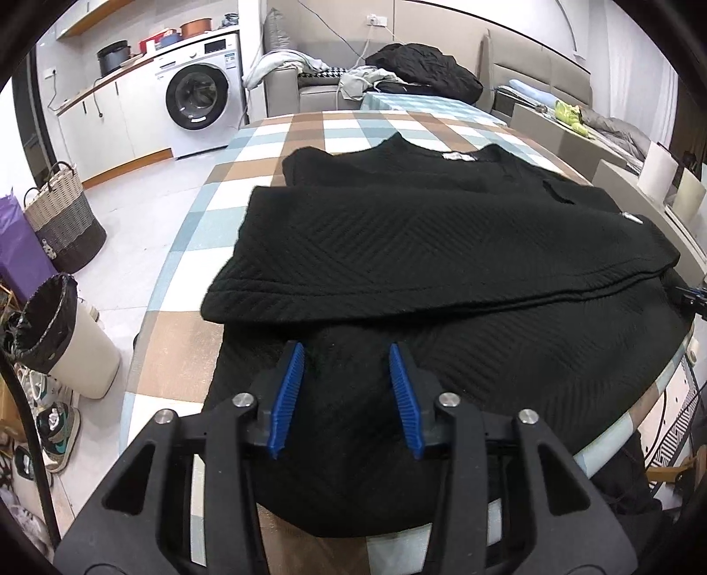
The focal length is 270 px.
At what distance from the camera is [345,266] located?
0.18 meters

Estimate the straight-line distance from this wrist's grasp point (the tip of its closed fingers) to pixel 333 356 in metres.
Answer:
0.02

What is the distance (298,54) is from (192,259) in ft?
6.65

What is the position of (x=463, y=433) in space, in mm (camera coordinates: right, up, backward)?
(34, -44, -65)

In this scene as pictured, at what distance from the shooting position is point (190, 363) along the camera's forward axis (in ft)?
0.54

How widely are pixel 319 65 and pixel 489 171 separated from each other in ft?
6.56

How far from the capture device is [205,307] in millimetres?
154

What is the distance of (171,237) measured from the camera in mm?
1218

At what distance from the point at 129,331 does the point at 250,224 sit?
103.9 cm

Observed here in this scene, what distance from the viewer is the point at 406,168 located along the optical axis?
1.090 ft

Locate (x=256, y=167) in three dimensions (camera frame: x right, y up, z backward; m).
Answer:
(-0.136, 0.172, -0.380)

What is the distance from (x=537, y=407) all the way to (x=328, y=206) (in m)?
0.20

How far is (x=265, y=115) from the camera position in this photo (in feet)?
5.91

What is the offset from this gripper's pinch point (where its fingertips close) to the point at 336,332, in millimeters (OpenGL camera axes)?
(-5, 4, -29)

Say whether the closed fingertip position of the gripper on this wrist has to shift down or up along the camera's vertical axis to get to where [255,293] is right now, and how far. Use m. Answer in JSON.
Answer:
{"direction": "up", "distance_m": 0.026}

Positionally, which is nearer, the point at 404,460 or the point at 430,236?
the point at 404,460

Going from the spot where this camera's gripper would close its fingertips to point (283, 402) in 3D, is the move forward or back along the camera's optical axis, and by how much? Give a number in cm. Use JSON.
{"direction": "back", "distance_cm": 4.4}

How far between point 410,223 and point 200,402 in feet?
0.65

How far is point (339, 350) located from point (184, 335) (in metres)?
0.12

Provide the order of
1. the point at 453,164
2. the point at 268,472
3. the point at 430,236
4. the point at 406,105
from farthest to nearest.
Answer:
the point at 406,105 → the point at 453,164 → the point at 430,236 → the point at 268,472

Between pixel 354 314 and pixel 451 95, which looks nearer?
pixel 354 314

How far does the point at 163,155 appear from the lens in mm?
2097

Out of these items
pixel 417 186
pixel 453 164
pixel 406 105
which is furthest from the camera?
pixel 406 105

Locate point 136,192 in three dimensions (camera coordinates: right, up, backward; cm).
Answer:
(-171.1, 71.6, -167.6)

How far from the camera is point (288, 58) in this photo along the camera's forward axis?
4.650 feet

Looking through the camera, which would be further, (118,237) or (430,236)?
(118,237)

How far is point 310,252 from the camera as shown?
179 millimetres
